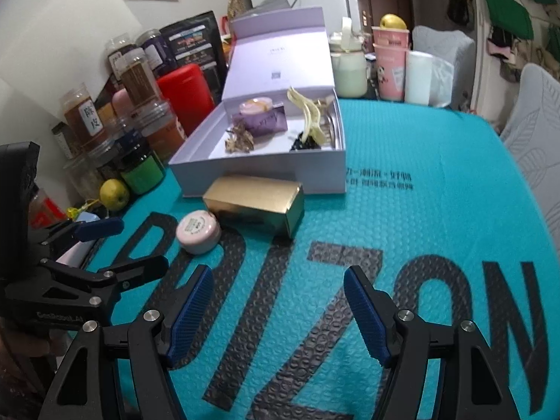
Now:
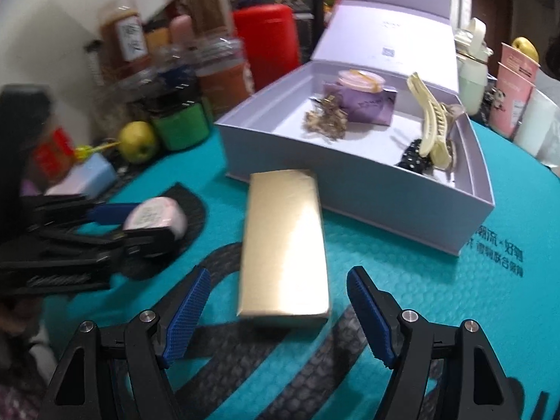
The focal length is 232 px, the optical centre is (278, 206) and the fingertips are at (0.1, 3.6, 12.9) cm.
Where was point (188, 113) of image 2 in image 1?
[145, 164]
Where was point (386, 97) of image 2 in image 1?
[277, 111]
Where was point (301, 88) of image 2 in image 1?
[219, 123]
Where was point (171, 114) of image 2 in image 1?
[134, 167]
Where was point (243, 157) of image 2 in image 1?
[191, 181]
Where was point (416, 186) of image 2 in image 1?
[302, 159]
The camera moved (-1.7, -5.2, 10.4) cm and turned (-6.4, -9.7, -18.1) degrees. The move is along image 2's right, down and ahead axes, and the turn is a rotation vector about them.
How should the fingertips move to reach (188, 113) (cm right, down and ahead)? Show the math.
Same point in image 1: (145, 164)
Lens distortion: too large to triangulate
Estimated depth ≈ 23.5 cm
Right of the camera ≈ -10.3 cm
Down from the camera ≈ -10.6 cm
From the fingertips = (right, down, depth) - fingertips = (-10.3, -10.6, 23.5) - (0.1, 3.6, 12.9) = (-10.4, -14.2, 10.6) cm
Is that point where the fingertips would close? no
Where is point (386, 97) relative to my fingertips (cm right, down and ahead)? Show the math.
Same point in image 1: (277, 111)
Lens distortion: too large to triangulate
Estimated depth ≈ 23.1 cm
Right of the camera ≈ 12.7 cm
Down from the camera ≈ -12.8 cm
From the fingertips = (right, down, depth) - fingertips = (12.7, -12.8, 23.1) - (0.1, 3.6, 12.9) = (12.6, -16.4, 10.2) cm
Is that point where the fingertips would close? no
